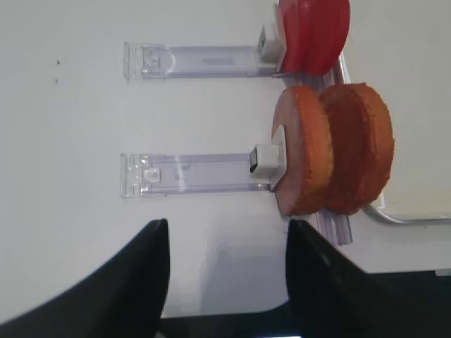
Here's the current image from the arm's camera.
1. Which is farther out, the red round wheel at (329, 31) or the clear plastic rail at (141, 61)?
The clear plastic rail.
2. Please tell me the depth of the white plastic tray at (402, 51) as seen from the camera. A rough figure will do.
About 0.36 m.
